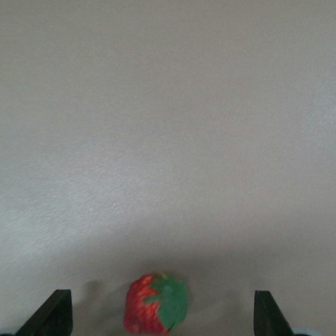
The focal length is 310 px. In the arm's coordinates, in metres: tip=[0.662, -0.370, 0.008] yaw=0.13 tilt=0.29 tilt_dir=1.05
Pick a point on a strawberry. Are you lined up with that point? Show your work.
Strawberry: at (156, 304)
Spot straight below the gripper: (163, 297)
Gap right in the picture ≈ -0.005 m
Gap up in the picture ≈ -0.001 m
Picture right, in the arm's axes = (cos(yaw), sin(yaw)) = (cos(0.13), sin(0.13)) = (0.992, 0.130)
Picture up, in the arm's axes = (-sin(yaw), cos(yaw)) = (-0.130, 0.992)
Move = gap right * picture right + gap up * picture up = -0.005 * (0.992, 0.130) + (-0.001) * (-0.130, 0.992) = (-0.005, -0.002) m
Target = tip + move = (0.662, -0.370) + (-0.005, -0.002) = (0.657, -0.372) m
Distance to move = sqrt((-0.005)^2 + (-0.002)^2) = 0.005 m
Lined up (within 0.02 m)? 0.005 < 0.02, so yes
